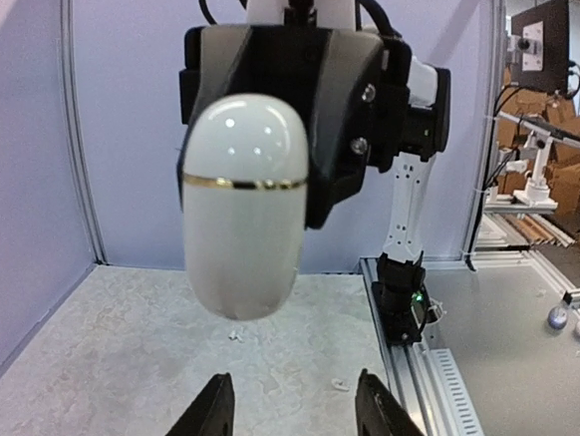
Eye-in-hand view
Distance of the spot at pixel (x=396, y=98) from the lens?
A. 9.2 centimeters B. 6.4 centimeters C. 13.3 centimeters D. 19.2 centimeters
C
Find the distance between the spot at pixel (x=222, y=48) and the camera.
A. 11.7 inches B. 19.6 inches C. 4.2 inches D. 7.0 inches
C
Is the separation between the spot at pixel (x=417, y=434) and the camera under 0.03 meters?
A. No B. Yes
A
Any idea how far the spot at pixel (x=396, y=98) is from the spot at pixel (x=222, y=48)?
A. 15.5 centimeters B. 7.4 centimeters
B
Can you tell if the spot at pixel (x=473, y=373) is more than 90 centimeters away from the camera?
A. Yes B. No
B
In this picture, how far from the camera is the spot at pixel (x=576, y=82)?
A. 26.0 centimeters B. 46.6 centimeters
B
